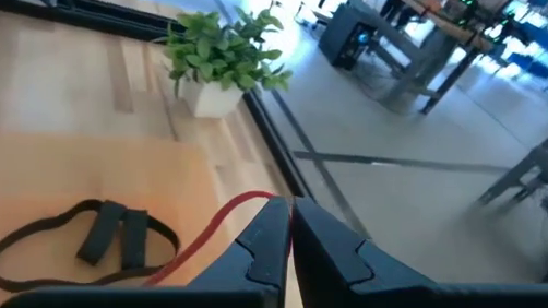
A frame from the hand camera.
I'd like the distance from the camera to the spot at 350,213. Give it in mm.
1977 mm.
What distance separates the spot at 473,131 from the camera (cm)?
388.5 cm.
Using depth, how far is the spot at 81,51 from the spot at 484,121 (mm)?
4715 mm.
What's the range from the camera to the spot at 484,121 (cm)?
430.0 cm.
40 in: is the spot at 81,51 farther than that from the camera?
No.
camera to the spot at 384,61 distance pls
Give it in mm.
3825 mm.
